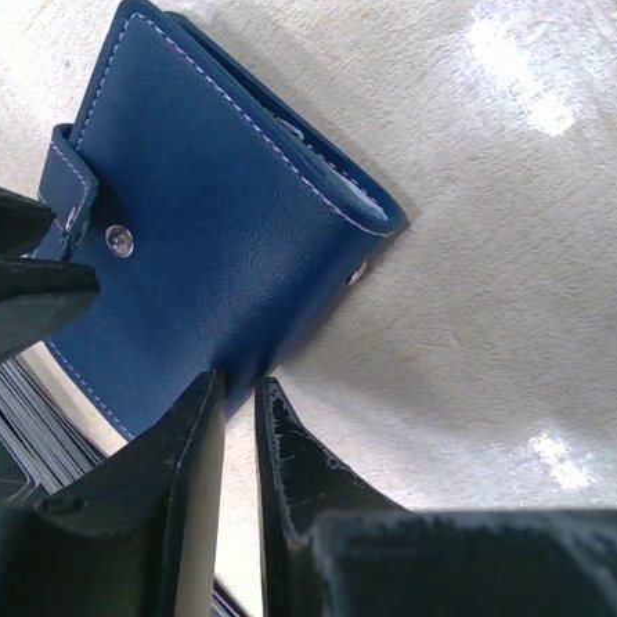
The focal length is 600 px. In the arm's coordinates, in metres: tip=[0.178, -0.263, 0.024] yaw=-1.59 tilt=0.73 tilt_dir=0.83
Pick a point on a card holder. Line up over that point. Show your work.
Card holder: at (226, 219)
Going straight down, the gripper lands at: (272, 362)
Offset right in the image ≈ -0.003 m
Offset up in the image ≈ 0.043 m
Image right, in the arm's axes = (cos(yaw), sin(yaw)) = (cos(-1.59), sin(-1.59)) = (-0.019, -1.000)
Image up, in the arm's axes = (-sin(yaw), cos(yaw)) = (1.000, -0.019)
Move = offset right · image right + offset up · image up = -0.003 · (-0.019, -1.000) + 0.043 · (1.000, -0.019) = (0.043, 0.002) m
Goal = tip + move = (0.178, -0.263) + (0.043, 0.002) = (0.221, -0.261) m
Distance to move = √(0.043² + 0.002²) = 0.043 m
Lined up to begin with (within 0.02 m)? 0.043 ≥ 0.02, so no
